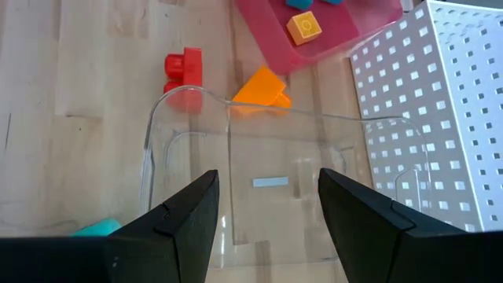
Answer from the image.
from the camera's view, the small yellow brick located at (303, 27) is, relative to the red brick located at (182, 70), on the right.
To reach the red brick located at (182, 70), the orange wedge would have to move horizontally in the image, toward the left.
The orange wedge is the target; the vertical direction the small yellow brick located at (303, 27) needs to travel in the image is down.
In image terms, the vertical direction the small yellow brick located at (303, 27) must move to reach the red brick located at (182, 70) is down.
